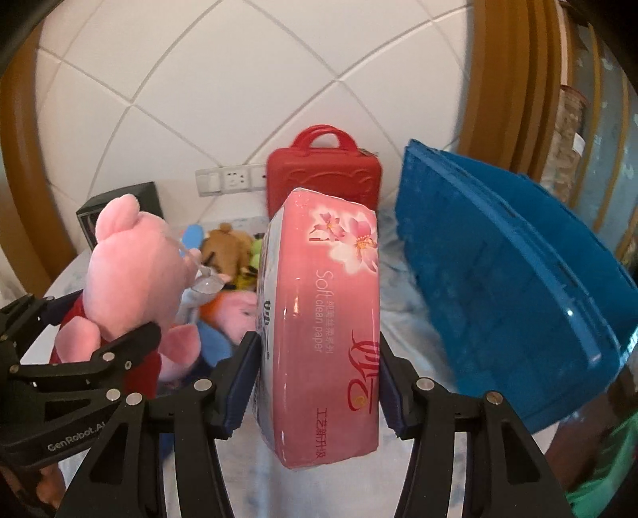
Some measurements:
From the camera, how far is the spot at pixel x=206, y=306?
[1] 38.7 cm
[2] 27.1 cm
[1]
Distance, the spot at pixel x=261, y=168 to the spot at pixel x=206, y=306?
[1] 45.5 cm
[2] 25.7 cm
[1]
So how far away from us is the spot at pixel x=271, y=316 in this picture?
[1] 9.3 cm
[2] 19.8 cm
[1]
